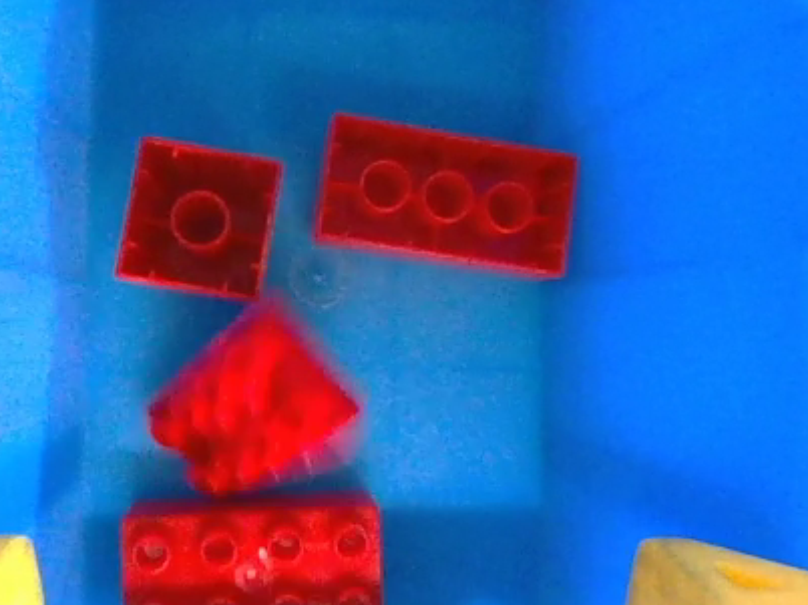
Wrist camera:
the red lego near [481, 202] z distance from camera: 8in
